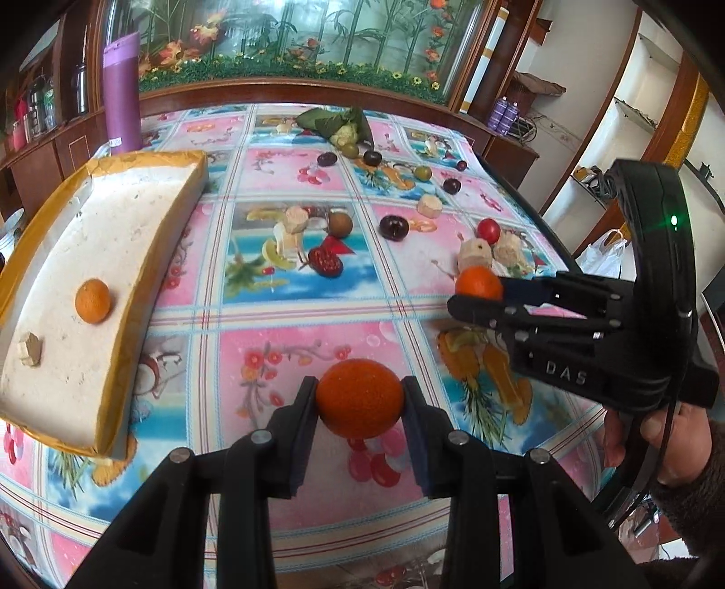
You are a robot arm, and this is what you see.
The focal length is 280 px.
Of pixel (299,325) and pixel (552,274), which lies nearer to the camera?
=> Pixel (299,325) is in front.
How much distance lies between pixel (509,157) and pixel (192,331), point to point?
=> 1.68 m
what is distance between pixel (552,274) and pixel (485,411)
=> The distance is about 0.26 m.
In terms of distance from the camera, by what margin does pixel (485,411) exceed pixel (560,362)?
=> About 0.08 m.
please estimate depth for pixel (509,157)
=> 1.22 m from the camera.
